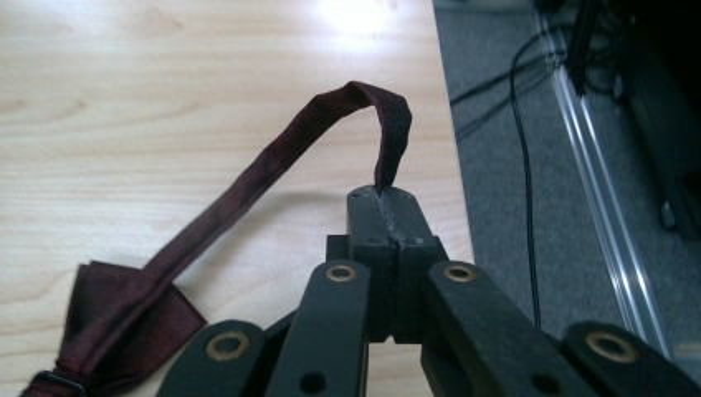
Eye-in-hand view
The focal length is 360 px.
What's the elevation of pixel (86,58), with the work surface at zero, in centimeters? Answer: 0.0 cm
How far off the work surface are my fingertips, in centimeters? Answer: 7.3 cm
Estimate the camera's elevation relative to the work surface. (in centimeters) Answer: 17.8 cm
